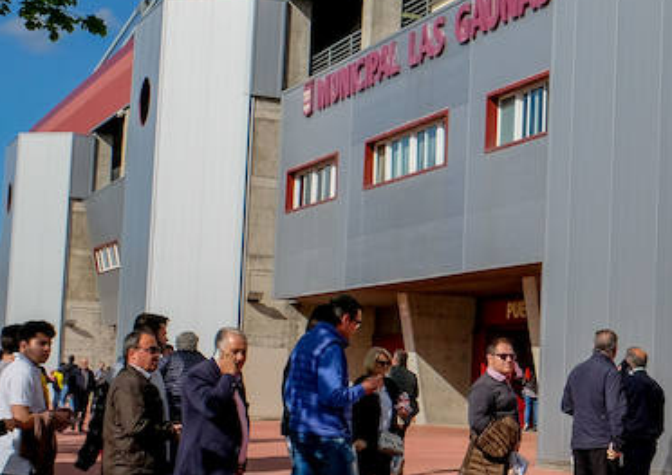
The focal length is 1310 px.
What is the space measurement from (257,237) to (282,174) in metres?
1.81

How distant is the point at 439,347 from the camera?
99.6ft

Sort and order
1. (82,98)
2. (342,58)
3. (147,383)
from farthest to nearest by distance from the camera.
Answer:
(82,98) > (342,58) > (147,383)

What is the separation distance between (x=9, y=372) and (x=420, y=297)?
21953 millimetres

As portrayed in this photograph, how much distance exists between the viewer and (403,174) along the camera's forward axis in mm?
28350

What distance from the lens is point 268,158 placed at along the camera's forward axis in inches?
1383

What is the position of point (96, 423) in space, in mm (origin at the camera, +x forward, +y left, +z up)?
(9529, 1643, -1293)

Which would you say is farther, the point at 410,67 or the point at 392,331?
the point at 392,331

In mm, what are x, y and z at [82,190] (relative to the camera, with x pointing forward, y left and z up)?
(56525, 10394, 1983)

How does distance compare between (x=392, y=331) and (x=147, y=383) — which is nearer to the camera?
(x=147, y=383)

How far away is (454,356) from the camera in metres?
30.4

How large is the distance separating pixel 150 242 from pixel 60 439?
8633 mm

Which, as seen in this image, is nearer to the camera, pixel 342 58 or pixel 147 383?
pixel 147 383

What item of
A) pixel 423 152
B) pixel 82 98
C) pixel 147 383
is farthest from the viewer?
pixel 82 98

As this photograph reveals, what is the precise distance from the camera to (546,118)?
22627 mm

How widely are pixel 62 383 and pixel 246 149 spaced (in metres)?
7.48

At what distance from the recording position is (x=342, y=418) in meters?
8.79

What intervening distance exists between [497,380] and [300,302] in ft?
82.9

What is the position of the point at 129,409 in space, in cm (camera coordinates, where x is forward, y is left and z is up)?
(839, 125, -105)

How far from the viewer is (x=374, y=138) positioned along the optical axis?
97.1 feet

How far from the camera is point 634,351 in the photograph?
1111cm

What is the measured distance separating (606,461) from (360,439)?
2288 mm

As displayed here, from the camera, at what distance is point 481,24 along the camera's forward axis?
967 inches
